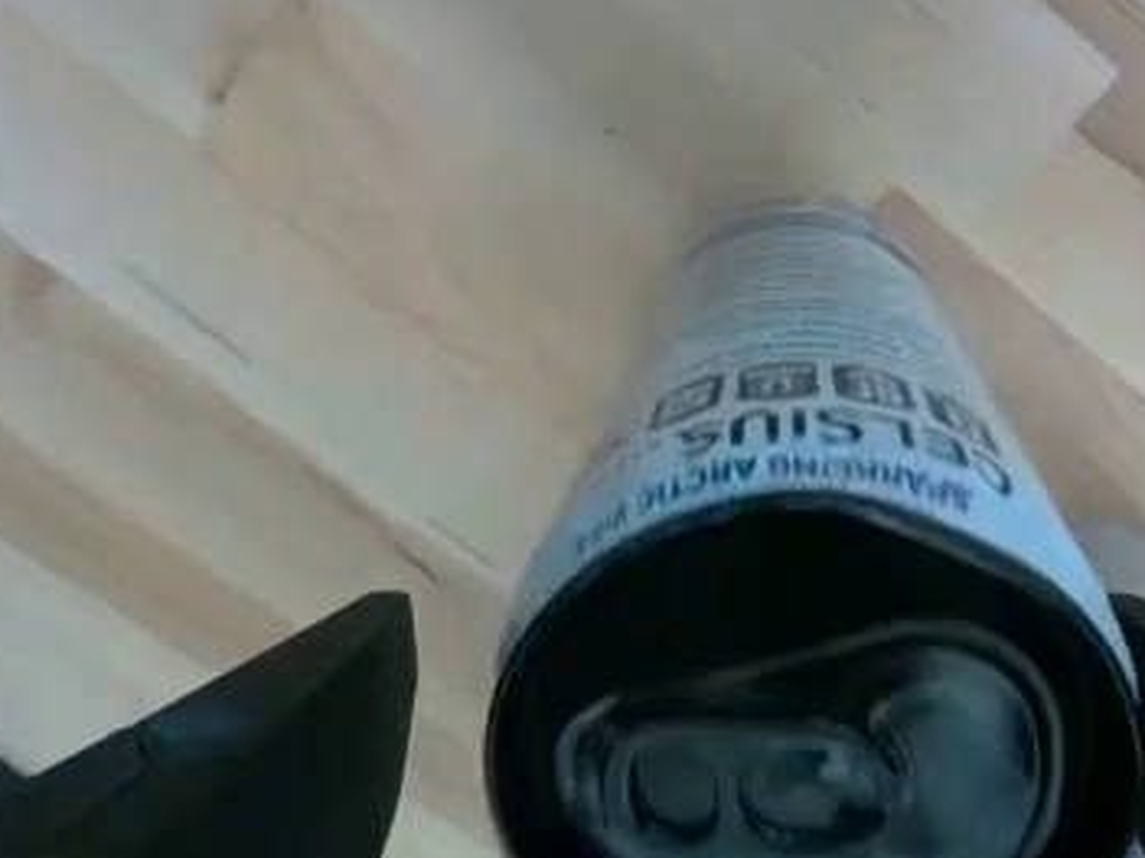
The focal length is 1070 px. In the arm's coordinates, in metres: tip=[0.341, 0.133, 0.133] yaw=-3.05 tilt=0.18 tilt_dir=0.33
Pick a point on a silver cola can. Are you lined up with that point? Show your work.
Silver cola can: pixel (817, 735)
Spot straight below the gripper: (776, 646)
Offset right in the image ≈ 0.004 m
Offset up in the image ≈ 0.005 m, ignoring height (the point only appears below the landing spot because of the viewpoint)
Image right, in the arm's axes = (cos(yaw), sin(yaw)) = (cos(-3.05), sin(-3.05)) = (-0.996, -0.091)
Image up, in the arm's axes = (-sin(yaw), cos(yaw)) = (0.091, -0.996)
Move = offset right × image right + offset up × image up = 0.004 × (-0.996, -0.091) + 0.005 × (0.091, -0.996) = (-0.004, -0.005) m
Target = tip + move = (0.341, 0.133) + (-0.004, -0.005) = (0.337, 0.128) m
Distance to move = √((-0.004)² + (-0.005)²) = 0.006 m
Lined up (within 0.02 m)? 0.006 < 0.02, so yes
